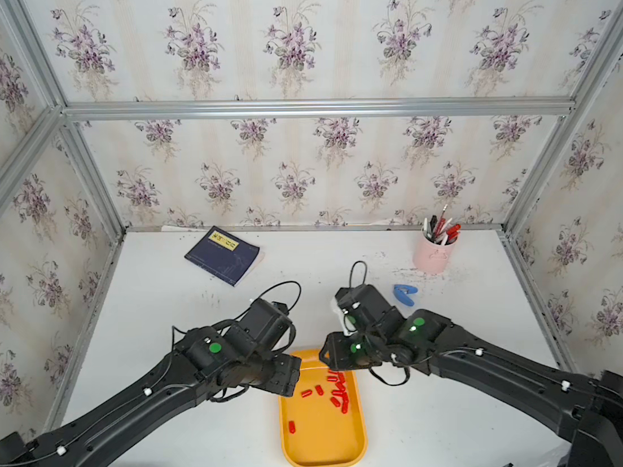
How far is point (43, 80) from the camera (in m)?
0.885
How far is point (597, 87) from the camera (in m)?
0.915
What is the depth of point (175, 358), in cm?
51.2
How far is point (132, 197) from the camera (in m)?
1.174
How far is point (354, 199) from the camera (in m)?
1.195
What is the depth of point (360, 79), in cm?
94.8
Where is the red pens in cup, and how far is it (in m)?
(440, 229), 1.086 m
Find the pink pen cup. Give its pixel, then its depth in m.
(429, 259), 1.067 m
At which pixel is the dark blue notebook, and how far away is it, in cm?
(232, 258), 114.3 cm
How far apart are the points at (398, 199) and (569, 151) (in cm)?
43.2
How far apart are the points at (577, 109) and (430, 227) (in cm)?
41.8
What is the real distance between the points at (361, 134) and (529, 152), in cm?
44.3
